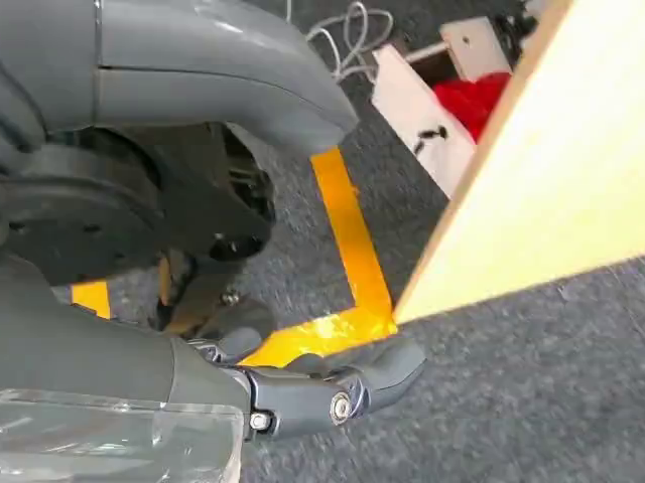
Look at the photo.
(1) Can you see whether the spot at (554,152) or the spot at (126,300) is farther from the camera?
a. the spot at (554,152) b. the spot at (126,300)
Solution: b.
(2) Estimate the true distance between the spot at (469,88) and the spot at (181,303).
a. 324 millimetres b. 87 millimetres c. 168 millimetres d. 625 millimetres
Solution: d.
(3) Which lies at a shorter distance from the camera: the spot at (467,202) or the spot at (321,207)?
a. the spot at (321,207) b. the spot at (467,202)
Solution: b.
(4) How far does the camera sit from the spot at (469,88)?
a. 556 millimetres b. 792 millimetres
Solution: b.
